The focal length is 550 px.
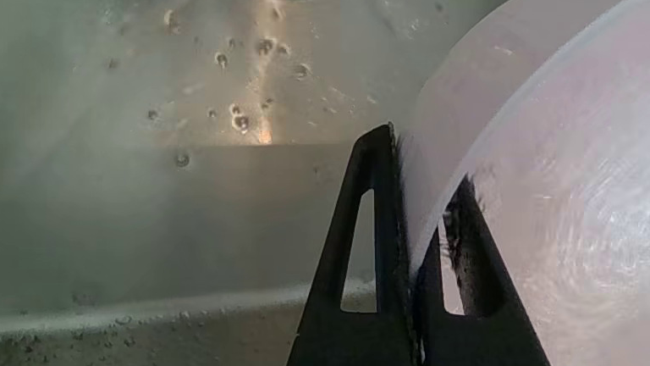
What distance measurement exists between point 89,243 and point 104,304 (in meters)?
0.046

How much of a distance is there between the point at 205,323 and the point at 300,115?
153 mm

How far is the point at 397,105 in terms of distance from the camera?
0.364 m

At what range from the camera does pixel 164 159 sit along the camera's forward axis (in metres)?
0.329

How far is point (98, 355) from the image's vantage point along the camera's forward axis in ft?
1.145

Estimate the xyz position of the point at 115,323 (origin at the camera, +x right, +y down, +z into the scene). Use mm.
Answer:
(-135, 90, 361)

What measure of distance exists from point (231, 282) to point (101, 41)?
17.6 cm

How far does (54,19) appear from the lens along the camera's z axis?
0.916ft

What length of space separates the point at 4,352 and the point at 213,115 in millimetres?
192

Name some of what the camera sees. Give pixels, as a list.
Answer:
- pale pink-white bowl (645, 198)

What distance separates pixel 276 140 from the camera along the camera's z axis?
347 mm

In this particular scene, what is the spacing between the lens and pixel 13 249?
1.059 ft

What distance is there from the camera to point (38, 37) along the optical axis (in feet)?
0.918

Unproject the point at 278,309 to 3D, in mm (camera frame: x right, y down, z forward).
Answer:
(-32, 89, 390)

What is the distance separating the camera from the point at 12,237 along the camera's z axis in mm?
319
